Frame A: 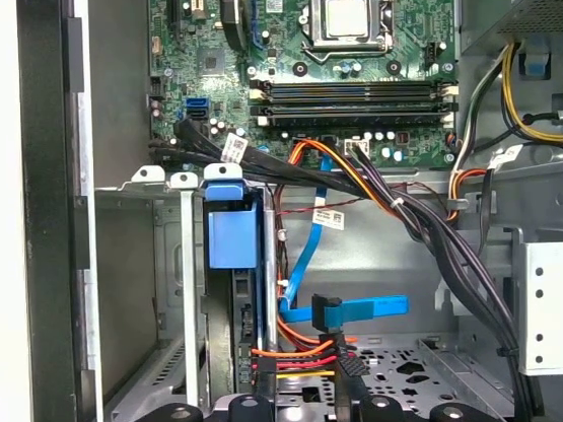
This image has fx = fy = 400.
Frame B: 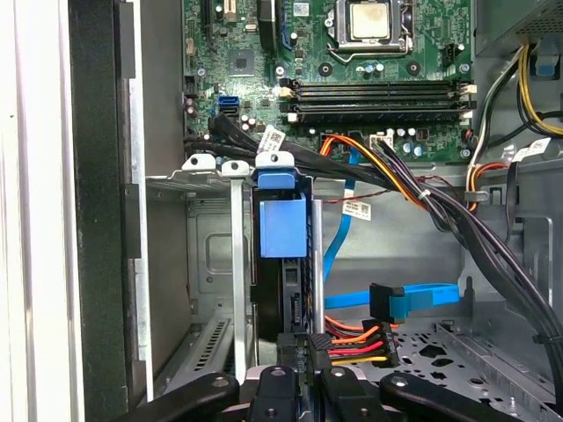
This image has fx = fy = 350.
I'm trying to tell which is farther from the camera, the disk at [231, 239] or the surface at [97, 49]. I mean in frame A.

Between the disk at [231, 239] and the surface at [97, 49], the greater distance from the camera belongs to the surface at [97, 49].

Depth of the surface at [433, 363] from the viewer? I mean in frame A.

In camera coordinates, the surface at [433, 363] has a depth of 29.9 cm.

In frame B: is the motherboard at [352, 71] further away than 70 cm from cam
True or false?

False.

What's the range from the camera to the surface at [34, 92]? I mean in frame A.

The surface at [34, 92] lies at roughly 16.9 cm from the camera.

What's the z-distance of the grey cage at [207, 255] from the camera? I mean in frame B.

The distance between the camera and the grey cage at [207, 255] comes out to 31.5 cm.

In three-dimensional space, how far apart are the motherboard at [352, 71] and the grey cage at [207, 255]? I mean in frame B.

The segment joining the motherboard at [352, 71] and the grey cage at [207, 255] has a length of 20.5 cm.

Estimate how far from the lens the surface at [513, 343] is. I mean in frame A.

The camera sees the surface at [513, 343] at a depth of 21.0 cm.

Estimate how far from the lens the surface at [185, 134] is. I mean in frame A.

Seen from the camera, the surface at [185, 134] lies at a depth of 27.7 cm.

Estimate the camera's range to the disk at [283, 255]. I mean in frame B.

The disk at [283, 255] has a depth from the camera of 16.2 cm.

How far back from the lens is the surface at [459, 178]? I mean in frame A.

From the lens, the surface at [459, 178] is about 30.8 cm away.

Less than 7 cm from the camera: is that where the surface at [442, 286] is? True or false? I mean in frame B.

False.

